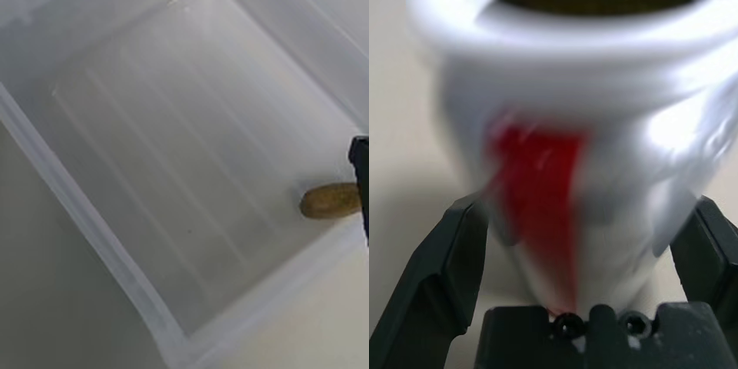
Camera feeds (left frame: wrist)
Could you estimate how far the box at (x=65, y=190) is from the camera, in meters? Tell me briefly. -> Somewhere near 0.198 meters.
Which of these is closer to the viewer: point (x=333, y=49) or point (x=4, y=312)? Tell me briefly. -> Point (x=4, y=312).
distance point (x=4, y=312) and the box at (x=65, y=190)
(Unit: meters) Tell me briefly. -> Roughly 0.039 meters.
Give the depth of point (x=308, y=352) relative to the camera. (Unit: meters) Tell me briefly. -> Close to 0.198 meters.
